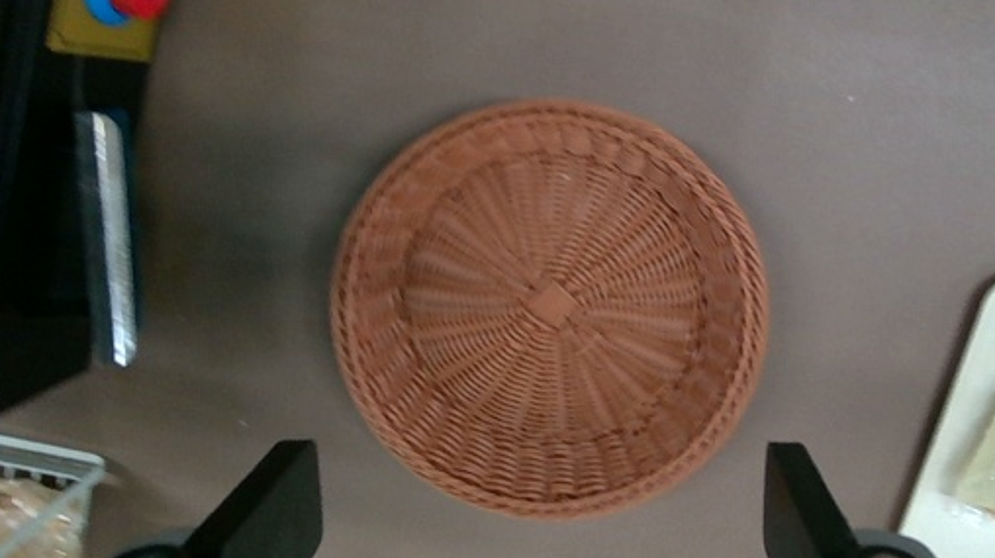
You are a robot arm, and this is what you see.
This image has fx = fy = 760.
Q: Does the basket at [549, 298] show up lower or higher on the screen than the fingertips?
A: higher
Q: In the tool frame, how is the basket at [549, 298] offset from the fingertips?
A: left by 2.6 centimetres; down by 7.7 centimetres; forward by 38.6 centimetres
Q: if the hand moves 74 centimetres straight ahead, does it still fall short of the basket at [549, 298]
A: no
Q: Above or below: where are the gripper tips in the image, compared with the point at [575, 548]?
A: above
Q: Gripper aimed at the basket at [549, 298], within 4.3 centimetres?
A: no
